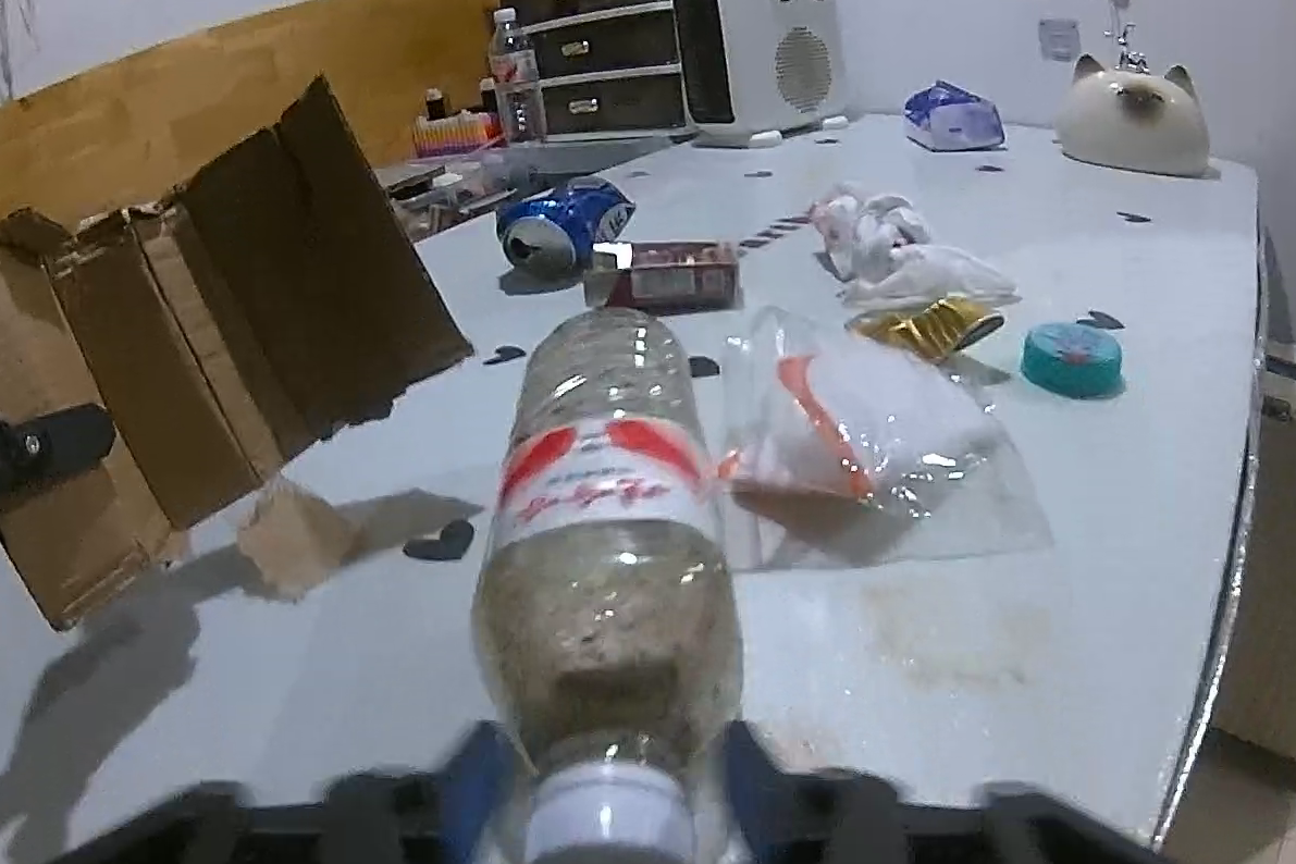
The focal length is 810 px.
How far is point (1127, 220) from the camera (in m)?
0.507
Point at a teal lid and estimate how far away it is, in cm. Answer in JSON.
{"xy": [1075, 358], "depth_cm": 30.4}
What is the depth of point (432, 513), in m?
0.314
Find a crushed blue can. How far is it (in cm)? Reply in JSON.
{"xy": [564, 217], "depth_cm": 50.4}
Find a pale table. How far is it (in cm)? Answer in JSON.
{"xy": [1091, 565], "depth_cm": 22.4}
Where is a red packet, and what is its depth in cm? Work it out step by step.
Position in the image: (673, 271)
Edges: (584, 278), (739, 278)
Size in the image = 739 - 584 = 155 px
Actual size: about 8.7 cm
Distance = focal length * actual size / size in the image = 810 * 8.7 / 155 = 45.5 cm
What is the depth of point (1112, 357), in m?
0.299
